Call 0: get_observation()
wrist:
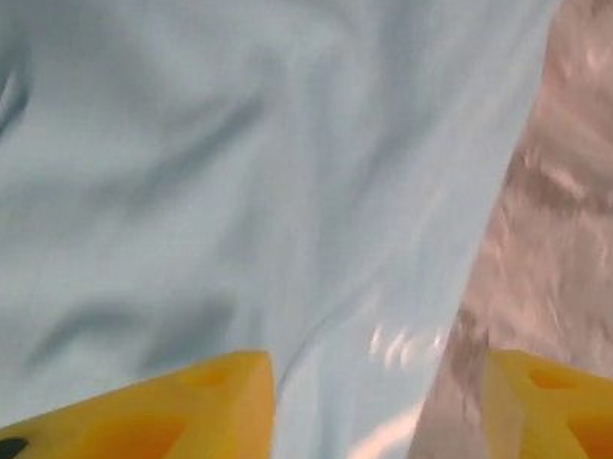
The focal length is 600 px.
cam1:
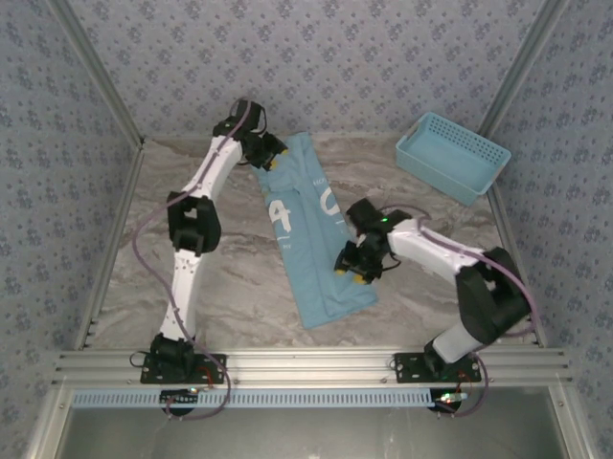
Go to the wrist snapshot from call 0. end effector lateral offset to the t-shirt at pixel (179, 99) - Left: 2.0 in.
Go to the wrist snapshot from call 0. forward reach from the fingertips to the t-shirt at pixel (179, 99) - 3.0 in.
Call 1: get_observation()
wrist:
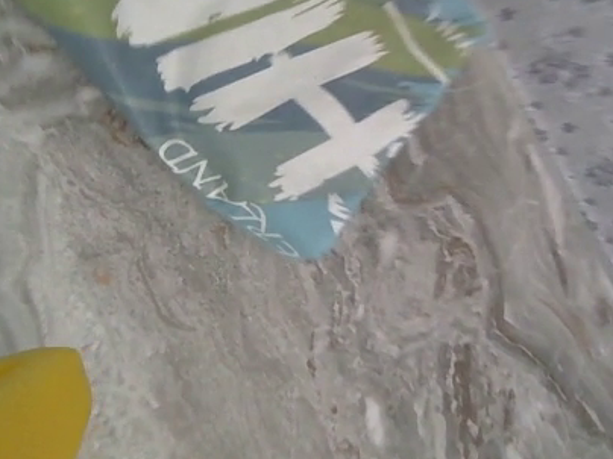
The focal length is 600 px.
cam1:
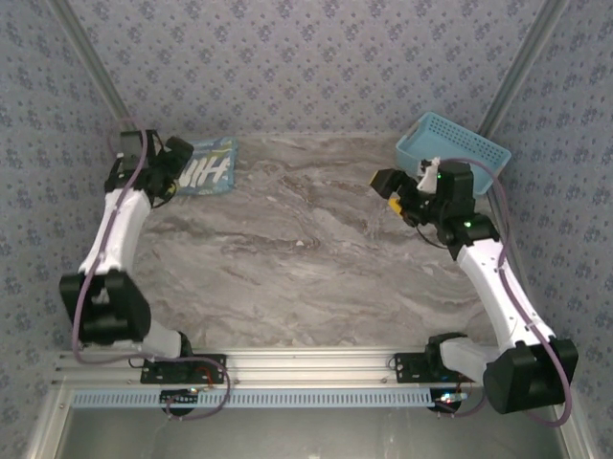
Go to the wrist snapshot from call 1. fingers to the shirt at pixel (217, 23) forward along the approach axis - 8.5 in.
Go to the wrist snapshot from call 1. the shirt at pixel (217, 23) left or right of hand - Left.
